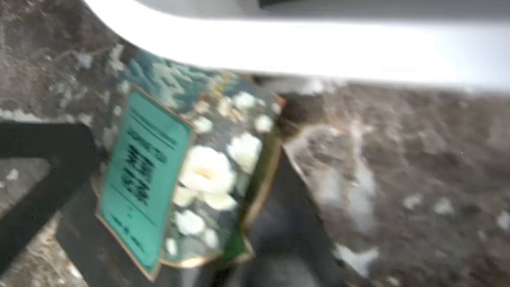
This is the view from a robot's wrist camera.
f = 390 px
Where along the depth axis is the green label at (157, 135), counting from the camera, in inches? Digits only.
4.8
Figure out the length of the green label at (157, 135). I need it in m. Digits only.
0.045
